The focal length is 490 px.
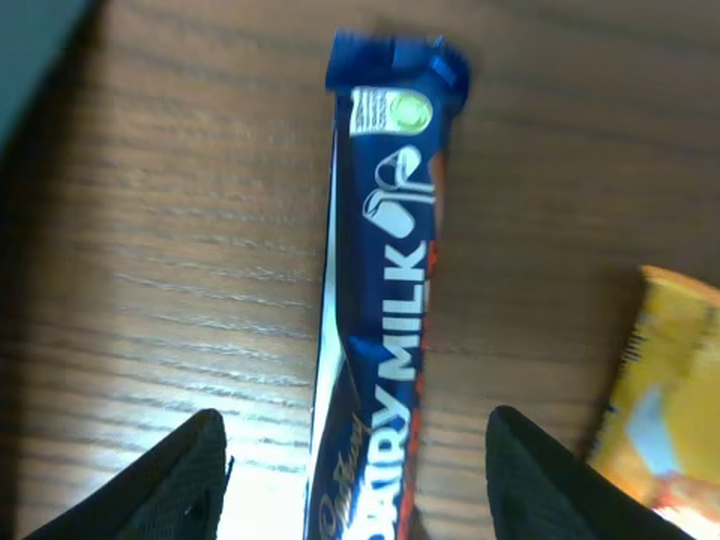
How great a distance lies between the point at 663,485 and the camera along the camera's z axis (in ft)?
0.38

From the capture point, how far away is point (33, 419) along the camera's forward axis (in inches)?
5.48

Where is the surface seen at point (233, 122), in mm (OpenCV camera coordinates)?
(-36, -42, 139)

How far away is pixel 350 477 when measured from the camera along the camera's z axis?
116 mm

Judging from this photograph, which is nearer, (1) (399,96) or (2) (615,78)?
(1) (399,96)

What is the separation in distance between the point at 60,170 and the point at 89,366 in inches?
2.27

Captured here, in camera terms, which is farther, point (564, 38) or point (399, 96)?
point (564, 38)

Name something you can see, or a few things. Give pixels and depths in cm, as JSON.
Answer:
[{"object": "blue Dairy Milk bar", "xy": [384, 300], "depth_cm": 11.5}]

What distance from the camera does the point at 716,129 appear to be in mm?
139

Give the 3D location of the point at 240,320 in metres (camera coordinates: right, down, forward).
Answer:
(-0.034, 0.014, 0.139)

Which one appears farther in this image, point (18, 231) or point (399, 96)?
point (18, 231)

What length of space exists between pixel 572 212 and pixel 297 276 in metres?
0.08

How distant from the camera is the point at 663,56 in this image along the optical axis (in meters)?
0.14

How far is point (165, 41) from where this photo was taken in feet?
0.45

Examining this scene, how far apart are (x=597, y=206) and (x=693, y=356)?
46 millimetres

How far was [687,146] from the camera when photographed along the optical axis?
13.9 centimetres

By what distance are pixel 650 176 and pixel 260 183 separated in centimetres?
11.1

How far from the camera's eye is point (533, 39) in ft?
0.46
